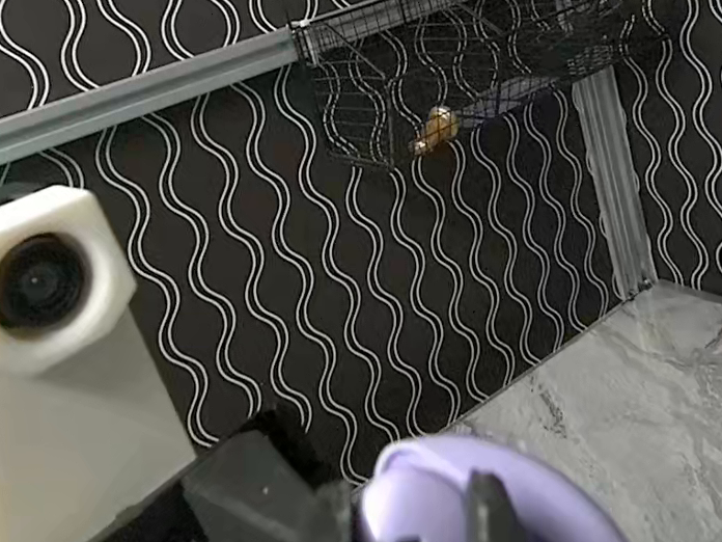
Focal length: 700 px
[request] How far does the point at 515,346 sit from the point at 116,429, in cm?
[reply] Roughly 71cm.
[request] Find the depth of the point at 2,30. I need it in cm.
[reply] 53cm, roughly.
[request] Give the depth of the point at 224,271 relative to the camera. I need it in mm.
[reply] Somewhere near 660mm.
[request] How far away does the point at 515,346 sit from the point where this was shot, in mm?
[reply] It's 848mm away.
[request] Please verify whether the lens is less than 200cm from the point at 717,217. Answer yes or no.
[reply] Yes
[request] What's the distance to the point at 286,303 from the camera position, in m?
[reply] About 0.70m.
